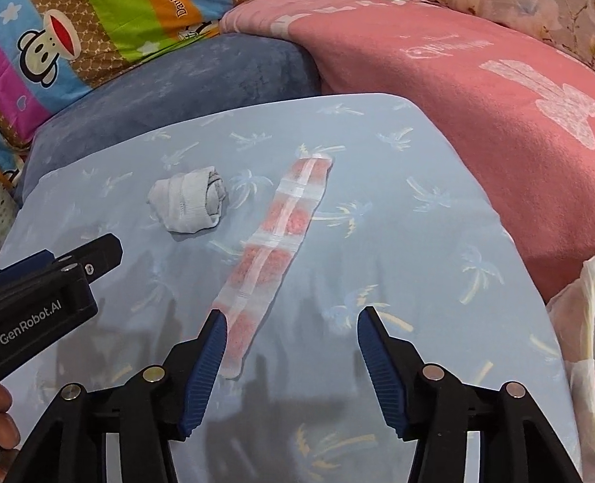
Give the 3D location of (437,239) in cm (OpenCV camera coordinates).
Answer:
(11.1, -0.2, 21.7)

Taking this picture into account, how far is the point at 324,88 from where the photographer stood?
632 mm

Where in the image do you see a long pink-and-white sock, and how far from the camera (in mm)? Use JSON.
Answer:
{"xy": [275, 254], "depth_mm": 221}

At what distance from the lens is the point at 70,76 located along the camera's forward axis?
54.2 cm

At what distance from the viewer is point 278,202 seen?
253 millimetres

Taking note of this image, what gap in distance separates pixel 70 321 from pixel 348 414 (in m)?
0.151

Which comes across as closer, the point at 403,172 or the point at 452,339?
the point at 452,339

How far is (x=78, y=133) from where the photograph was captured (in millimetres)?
446

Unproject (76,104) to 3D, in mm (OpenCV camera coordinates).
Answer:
(-617, -390, 592)

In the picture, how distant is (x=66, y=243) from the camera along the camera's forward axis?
26.8 cm

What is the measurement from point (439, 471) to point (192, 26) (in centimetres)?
105.1

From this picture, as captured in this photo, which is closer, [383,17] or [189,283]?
[189,283]

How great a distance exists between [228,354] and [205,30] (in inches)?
38.53

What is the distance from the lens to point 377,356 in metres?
0.094

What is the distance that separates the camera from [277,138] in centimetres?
31.6

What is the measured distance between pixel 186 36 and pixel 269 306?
0.926m

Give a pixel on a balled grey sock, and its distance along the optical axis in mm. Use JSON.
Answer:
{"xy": [189, 206], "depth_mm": 223}

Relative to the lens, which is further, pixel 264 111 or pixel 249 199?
pixel 264 111

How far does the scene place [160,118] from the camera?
1.620 feet

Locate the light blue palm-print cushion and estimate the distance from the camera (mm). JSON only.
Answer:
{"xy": [409, 230], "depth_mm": 225}
